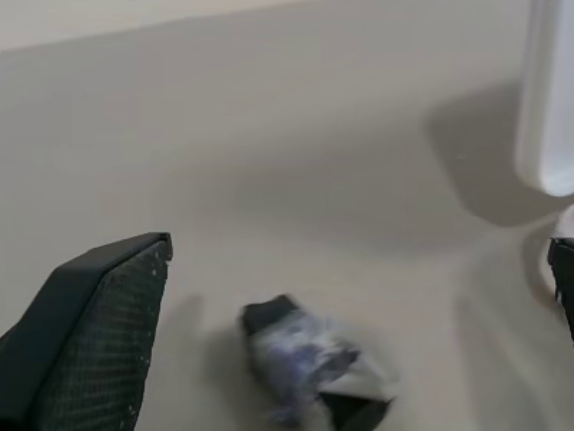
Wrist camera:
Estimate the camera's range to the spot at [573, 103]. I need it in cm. 15.8
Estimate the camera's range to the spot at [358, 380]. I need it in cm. 13.3
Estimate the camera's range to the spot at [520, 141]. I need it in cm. 17.0
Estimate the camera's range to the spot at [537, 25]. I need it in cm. 15.1
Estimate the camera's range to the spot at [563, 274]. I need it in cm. 9.7
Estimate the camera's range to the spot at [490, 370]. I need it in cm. 15.2
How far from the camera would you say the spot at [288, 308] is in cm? 15.5
